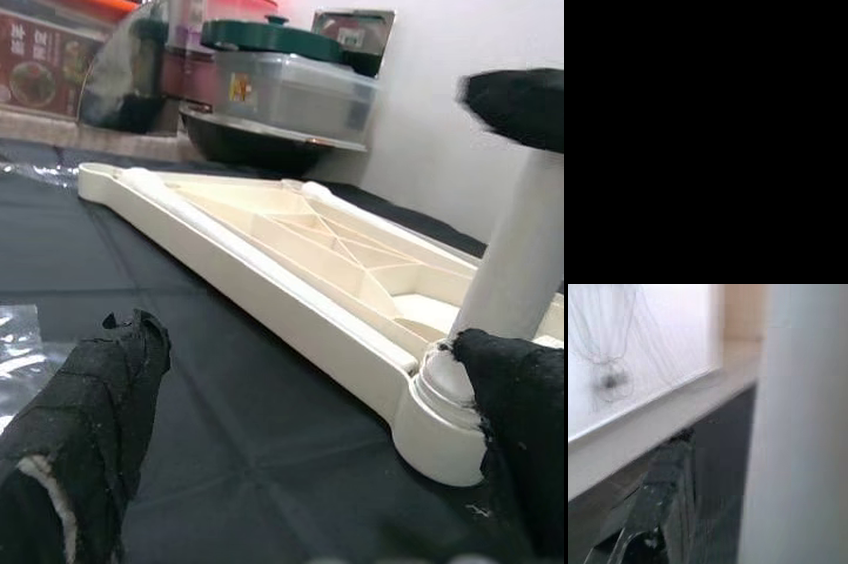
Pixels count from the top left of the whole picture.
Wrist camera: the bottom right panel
(1) What's the z-distance of pixel (692, 506) from the camera?
A) 6 centimeters
B) 4 centimeters
C) 8 centimeters
Solution: C
(2) What's the distance to pixel (674, 452) from the camera position?
A) 18 centimeters
B) 36 centimeters
C) 9 centimeters
Solution: C
(3) camera to pixel (674, 494) distance pls
A) 31 centimeters
B) 15 centimeters
C) 7 centimeters
D) 4 centimeters
Solution: C
(4) Pixel (637, 531) is how far from pixel (660, 493) (centimetres)? Roughly is fine.
Solution: 1 centimeter.
